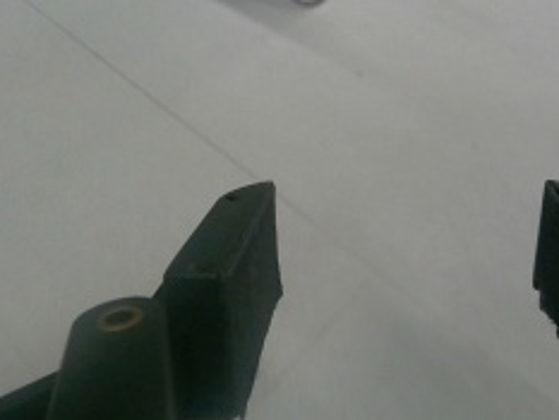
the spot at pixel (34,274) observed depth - 194 mm
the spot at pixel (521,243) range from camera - 159 mm
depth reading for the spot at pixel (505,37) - 207 mm
